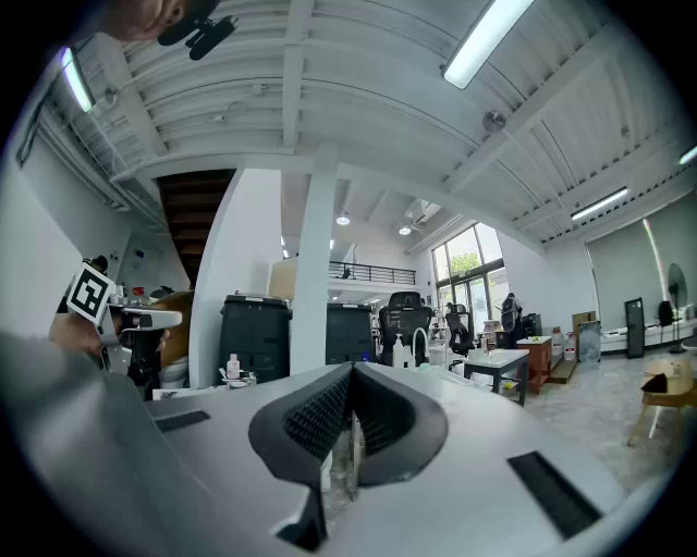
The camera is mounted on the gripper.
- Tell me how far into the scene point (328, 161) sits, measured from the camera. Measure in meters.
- 1.35m
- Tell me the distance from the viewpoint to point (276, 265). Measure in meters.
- 2.89m
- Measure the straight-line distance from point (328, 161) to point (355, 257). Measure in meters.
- 5.99m
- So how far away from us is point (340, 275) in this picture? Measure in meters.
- 7.16m
